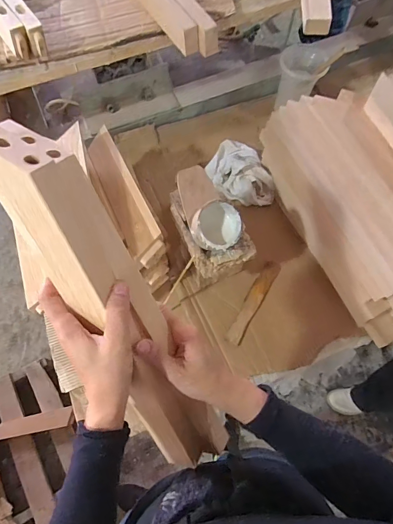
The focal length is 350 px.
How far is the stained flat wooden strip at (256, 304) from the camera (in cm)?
77.9
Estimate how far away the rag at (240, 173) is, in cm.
86.5
